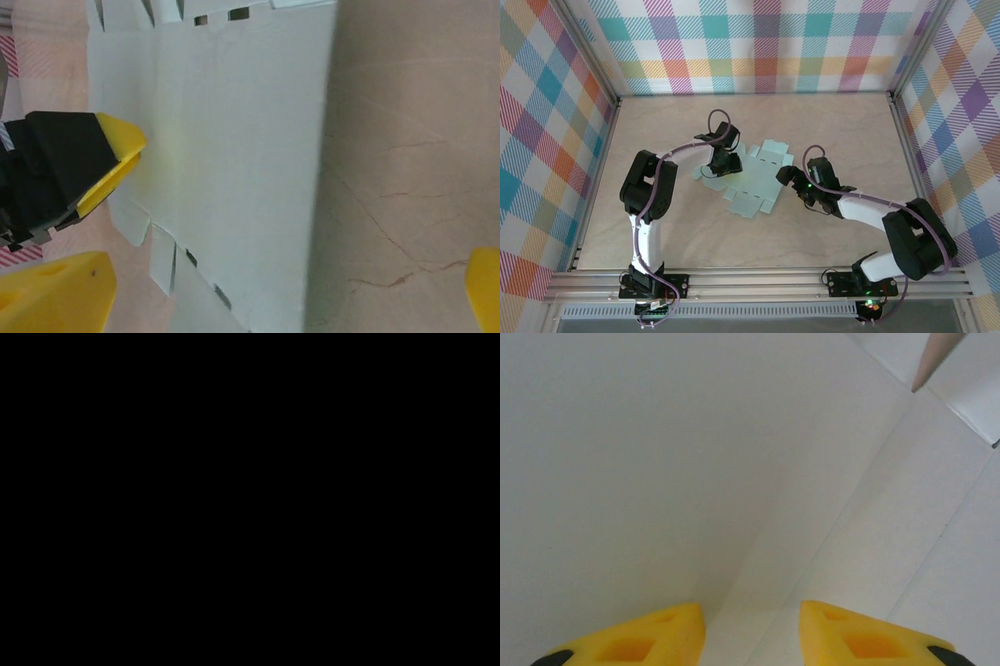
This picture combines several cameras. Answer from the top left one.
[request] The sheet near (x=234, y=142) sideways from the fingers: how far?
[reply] Close to 27 millimeters to the left.
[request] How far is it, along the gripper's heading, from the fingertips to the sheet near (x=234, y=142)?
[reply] The sheet near (x=234, y=142): 90 millimeters.
